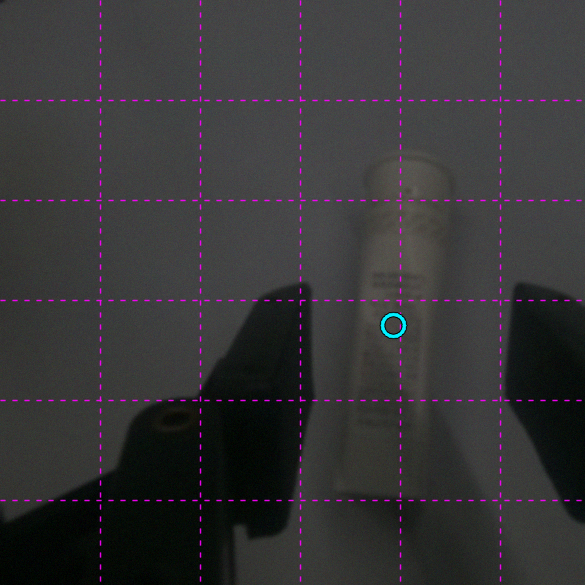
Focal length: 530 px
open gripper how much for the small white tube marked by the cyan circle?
approximately 0.7 inches
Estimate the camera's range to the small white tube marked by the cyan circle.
approximately 5.0 inches
